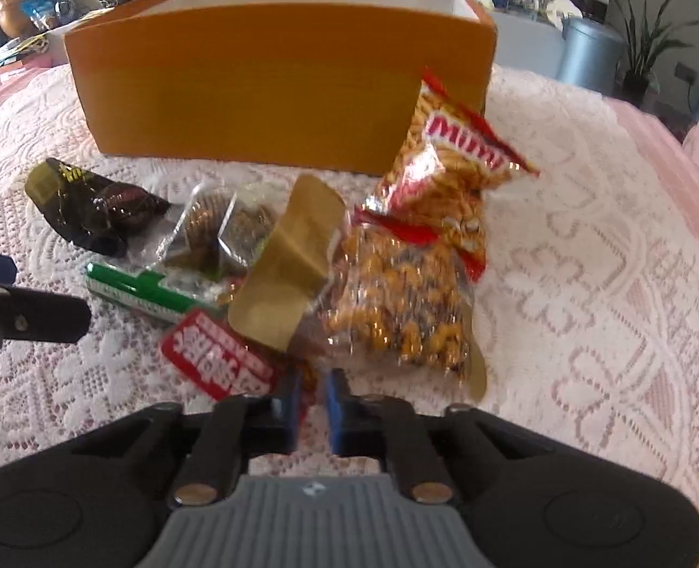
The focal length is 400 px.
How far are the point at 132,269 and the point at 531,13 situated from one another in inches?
70.47

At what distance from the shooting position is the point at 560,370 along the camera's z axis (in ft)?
0.59

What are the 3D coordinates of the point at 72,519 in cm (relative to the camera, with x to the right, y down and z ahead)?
(-3.9, 3.4, 4.0)

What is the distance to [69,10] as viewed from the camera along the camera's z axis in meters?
1.33

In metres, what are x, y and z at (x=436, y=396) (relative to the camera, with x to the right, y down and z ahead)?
(0.039, 0.049, 0.169)

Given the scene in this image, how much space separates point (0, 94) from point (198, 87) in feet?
1.88

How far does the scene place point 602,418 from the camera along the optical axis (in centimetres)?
16.1

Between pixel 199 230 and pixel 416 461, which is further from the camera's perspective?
pixel 199 230

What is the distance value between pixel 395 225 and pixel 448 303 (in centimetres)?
5.9

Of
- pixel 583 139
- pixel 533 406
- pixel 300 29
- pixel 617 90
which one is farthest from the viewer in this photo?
pixel 617 90

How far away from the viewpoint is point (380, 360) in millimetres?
176

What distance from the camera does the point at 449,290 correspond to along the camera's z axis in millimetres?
182

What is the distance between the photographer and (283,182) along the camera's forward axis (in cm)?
25.5

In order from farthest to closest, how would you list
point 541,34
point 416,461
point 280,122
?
1. point 541,34
2. point 280,122
3. point 416,461

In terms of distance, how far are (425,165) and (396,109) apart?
52mm

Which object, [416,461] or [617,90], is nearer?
[416,461]

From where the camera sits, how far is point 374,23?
18.5cm

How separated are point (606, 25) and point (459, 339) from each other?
81.56 inches

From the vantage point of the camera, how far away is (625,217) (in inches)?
10.32

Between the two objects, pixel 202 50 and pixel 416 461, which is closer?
pixel 416 461

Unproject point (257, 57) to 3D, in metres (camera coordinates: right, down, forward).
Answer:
(-0.052, -0.134, 0.207)

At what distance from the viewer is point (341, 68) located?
208 millimetres

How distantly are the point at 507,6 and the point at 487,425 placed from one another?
177.8 cm
